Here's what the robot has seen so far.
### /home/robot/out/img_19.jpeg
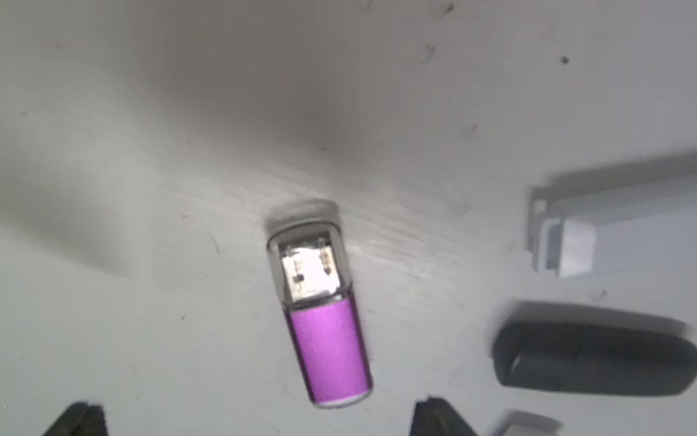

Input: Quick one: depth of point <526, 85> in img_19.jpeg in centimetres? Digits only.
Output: 10.3
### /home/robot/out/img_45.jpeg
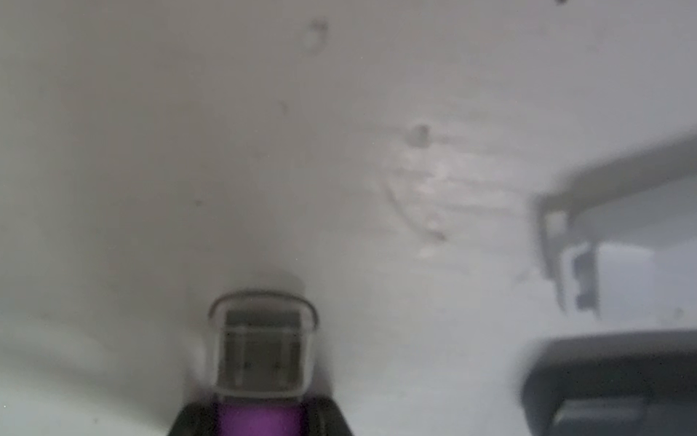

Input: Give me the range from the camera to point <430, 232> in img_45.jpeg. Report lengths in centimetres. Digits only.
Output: 7.4
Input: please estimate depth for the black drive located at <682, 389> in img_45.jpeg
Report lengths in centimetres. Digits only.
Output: 9.9
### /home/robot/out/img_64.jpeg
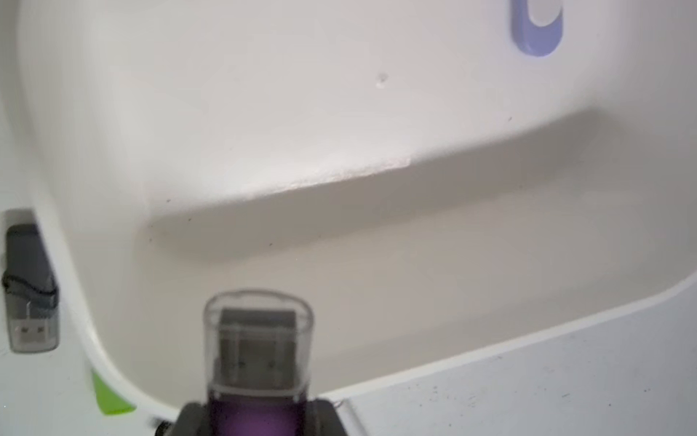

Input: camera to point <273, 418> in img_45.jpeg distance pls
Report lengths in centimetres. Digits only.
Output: 8.7
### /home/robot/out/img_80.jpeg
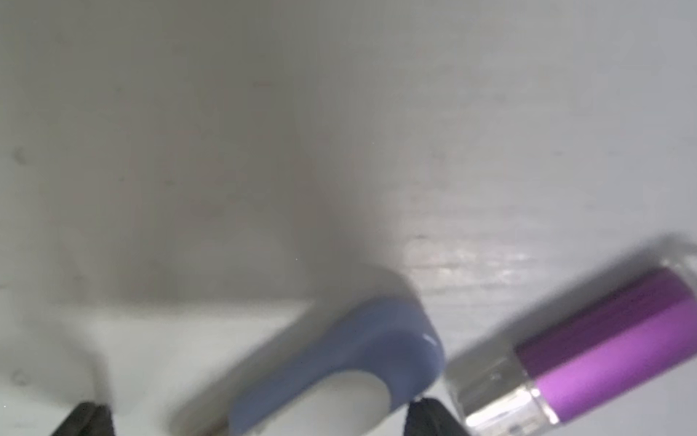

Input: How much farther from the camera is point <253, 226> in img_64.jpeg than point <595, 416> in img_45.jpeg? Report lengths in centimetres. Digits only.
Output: 11.2
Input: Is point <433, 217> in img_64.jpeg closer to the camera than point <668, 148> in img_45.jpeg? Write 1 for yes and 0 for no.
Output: 0
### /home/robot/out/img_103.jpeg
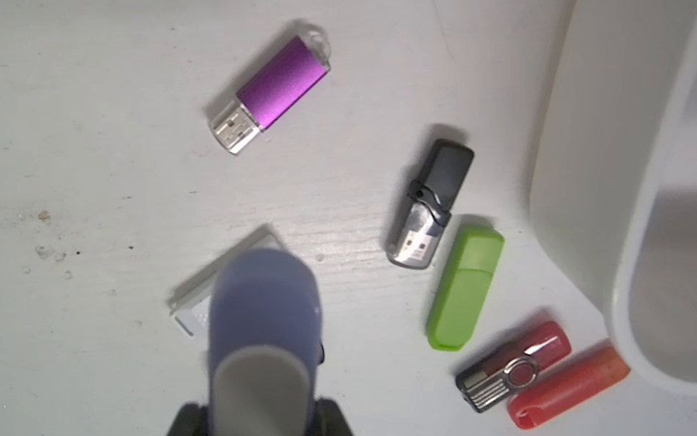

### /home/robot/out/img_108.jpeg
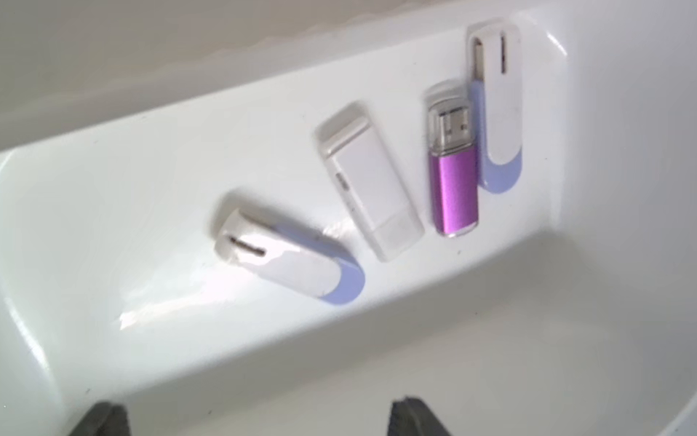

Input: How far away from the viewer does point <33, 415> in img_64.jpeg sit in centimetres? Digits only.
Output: 21.6
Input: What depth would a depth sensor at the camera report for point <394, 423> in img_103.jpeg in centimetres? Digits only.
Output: 27.1
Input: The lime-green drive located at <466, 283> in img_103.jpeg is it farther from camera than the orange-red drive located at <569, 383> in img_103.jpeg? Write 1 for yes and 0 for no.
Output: 0
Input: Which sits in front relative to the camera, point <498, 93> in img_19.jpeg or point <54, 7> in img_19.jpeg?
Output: point <54, 7> in img_19.jpeg
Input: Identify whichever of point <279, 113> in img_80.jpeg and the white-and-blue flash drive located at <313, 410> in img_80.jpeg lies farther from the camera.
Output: white-and-blue flash drive located at <313, 410> in img_80.jpeg
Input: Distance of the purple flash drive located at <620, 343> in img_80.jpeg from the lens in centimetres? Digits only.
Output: 10.1
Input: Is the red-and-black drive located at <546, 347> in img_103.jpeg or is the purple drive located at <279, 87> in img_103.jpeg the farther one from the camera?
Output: red-and-black drive
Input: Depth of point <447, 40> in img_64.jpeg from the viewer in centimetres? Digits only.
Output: 20.3
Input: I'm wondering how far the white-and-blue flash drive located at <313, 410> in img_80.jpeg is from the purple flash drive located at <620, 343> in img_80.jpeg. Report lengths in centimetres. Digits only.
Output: 5.6
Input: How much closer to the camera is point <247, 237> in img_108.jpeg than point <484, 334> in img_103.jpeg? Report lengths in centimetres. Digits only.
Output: 8.3
